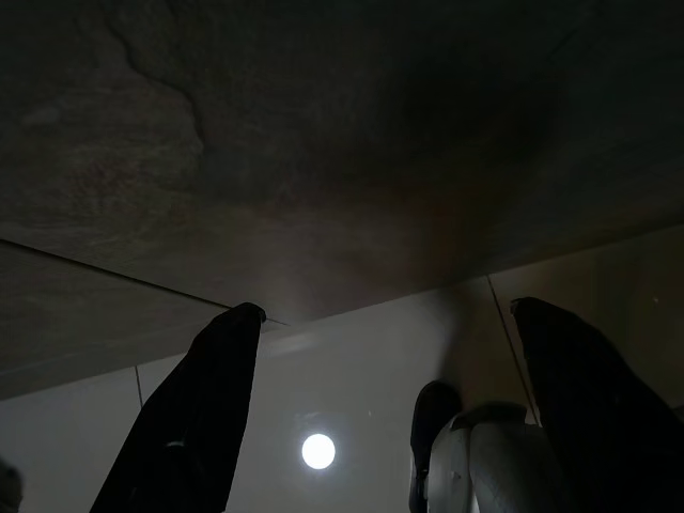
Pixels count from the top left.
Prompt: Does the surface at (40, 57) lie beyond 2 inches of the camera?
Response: yes

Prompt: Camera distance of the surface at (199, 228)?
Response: Depth: 150 millimeters.

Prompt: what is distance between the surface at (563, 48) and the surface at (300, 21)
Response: It comes to 64 millimeters.

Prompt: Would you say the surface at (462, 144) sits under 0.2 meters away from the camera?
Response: yes

